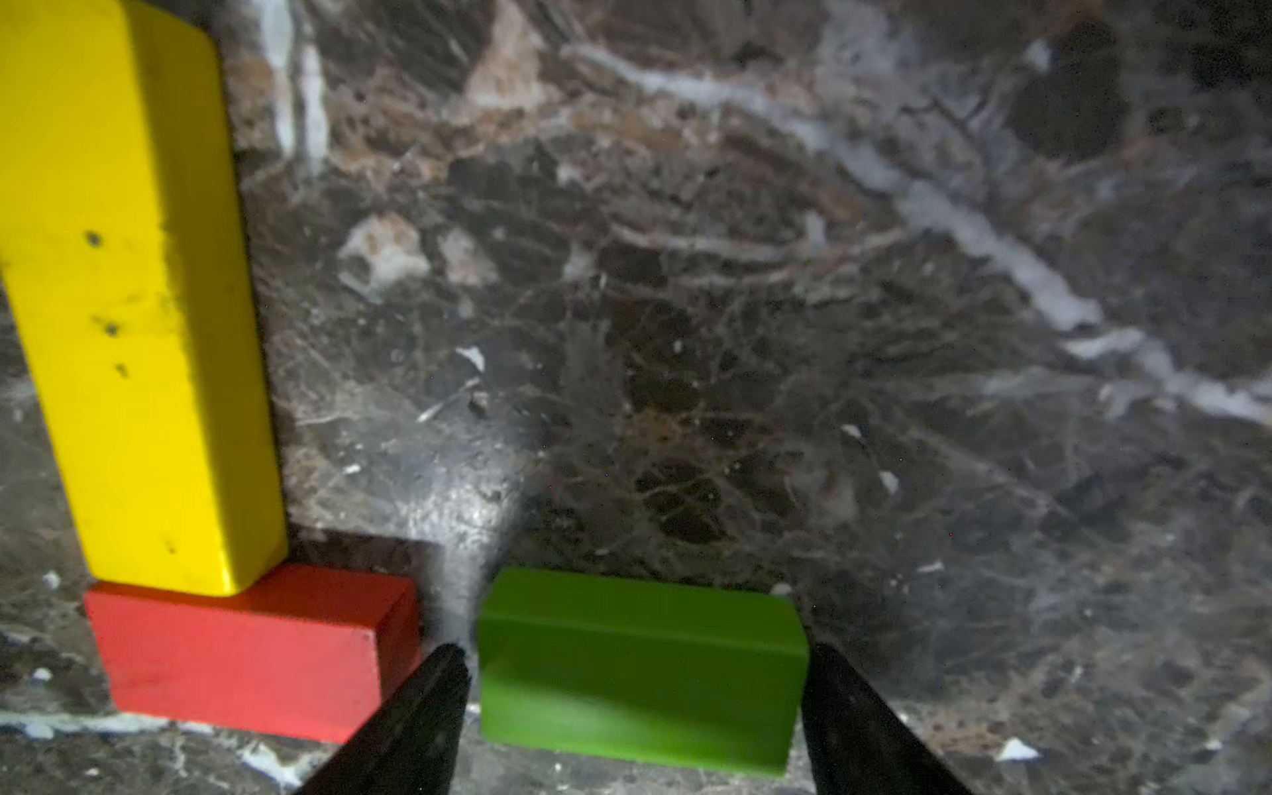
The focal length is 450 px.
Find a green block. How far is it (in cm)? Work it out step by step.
Pixel: (640, 660)
Opposite edges: (477, 654), (803, 689)
Size in the image = √((803 - 477)² + (689 - 654)²) = 328 px
Real size ≈ 5.9 cm
Depth = focal length × real size / size in the image = 450 × 5.9 / 328 = 8.1 cm
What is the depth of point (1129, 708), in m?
0.092
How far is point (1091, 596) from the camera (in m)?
0.086
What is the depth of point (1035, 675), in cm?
9.2
